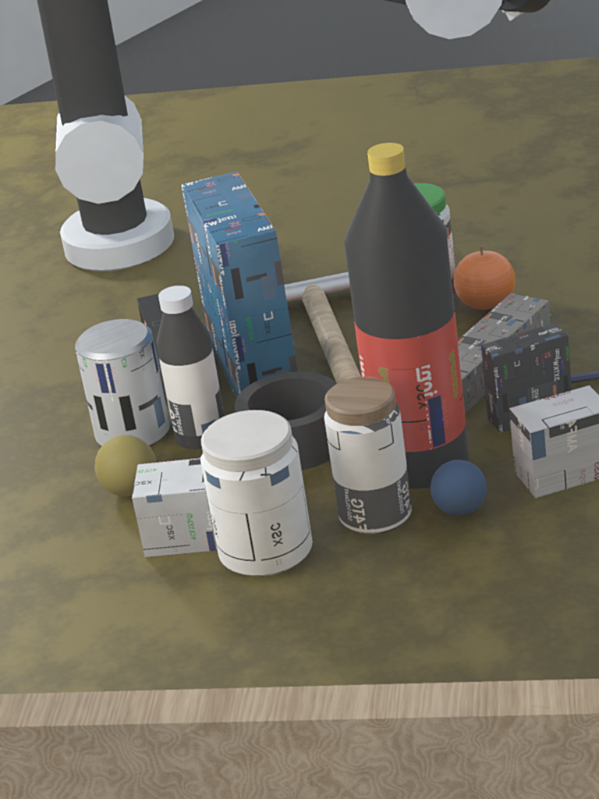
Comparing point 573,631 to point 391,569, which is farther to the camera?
point 391,569

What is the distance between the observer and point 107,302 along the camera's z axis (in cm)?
203.3

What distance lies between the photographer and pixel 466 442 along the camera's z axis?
1.650m

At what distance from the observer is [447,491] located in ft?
5.143

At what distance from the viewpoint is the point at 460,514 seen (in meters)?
1.581

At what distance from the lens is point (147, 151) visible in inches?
93.99

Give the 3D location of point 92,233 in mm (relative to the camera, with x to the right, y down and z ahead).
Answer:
(-239, -192, 2110)

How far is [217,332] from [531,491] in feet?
1.294

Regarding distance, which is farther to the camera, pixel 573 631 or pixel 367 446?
pixel 367 446

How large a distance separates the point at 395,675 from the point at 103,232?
2.778 feet

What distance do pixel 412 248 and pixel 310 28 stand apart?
394.1cm

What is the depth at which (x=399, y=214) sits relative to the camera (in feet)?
4.978

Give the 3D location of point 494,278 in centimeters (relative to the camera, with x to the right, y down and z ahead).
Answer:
(19.9, -12.4, 186.8)

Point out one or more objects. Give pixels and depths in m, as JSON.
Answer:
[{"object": "jar", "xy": [367, 455], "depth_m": 1.539}]

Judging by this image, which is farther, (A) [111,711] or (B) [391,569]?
(B) [391,569]

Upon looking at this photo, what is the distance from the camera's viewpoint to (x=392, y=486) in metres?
1.562

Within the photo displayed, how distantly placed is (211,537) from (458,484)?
21.9cm

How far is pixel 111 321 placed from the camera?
1754 mm
